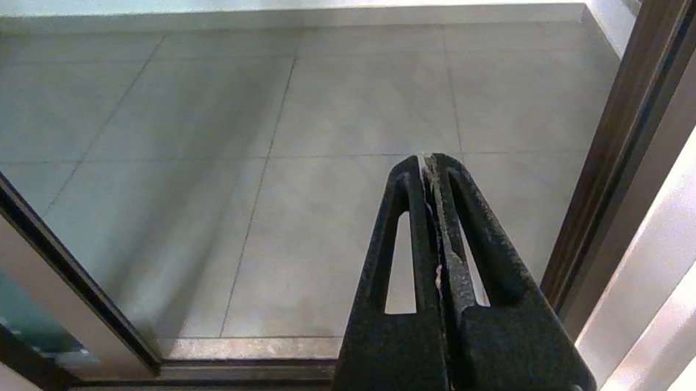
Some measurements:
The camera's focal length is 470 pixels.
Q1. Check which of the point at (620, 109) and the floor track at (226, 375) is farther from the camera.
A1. The floor track at (226, 375)

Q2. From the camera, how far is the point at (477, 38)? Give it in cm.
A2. ~171cm

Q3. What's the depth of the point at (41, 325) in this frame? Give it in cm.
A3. ~92cm

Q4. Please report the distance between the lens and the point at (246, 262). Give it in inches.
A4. ~46in

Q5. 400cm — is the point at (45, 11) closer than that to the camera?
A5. Yes

